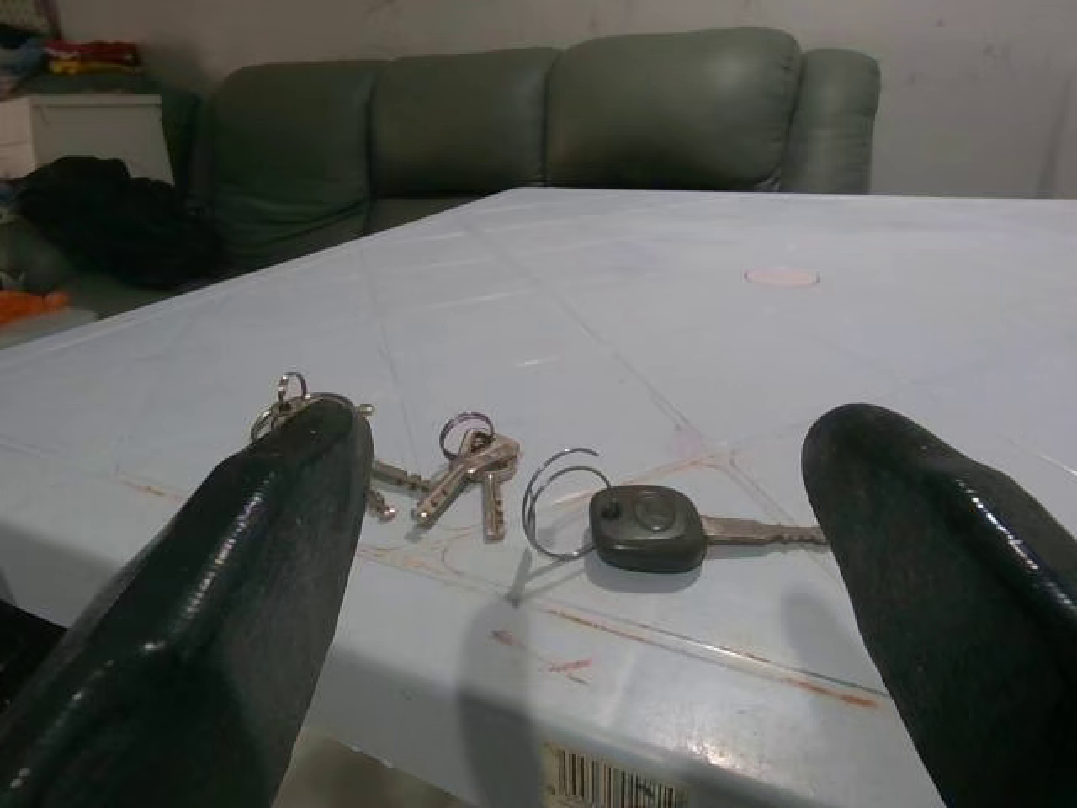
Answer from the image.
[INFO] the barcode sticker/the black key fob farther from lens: The black key fob
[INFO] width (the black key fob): 3 centimetres
